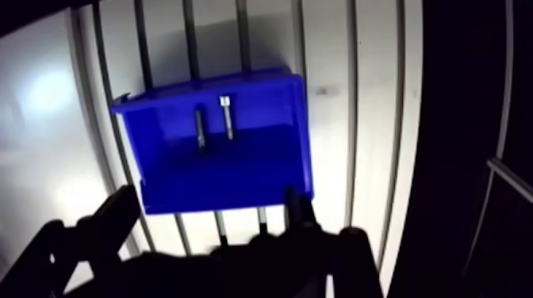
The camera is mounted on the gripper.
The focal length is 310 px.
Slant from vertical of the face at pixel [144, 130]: 30°
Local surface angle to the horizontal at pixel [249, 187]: 72°
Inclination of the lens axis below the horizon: 67°
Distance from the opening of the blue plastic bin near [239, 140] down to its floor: 69 mm
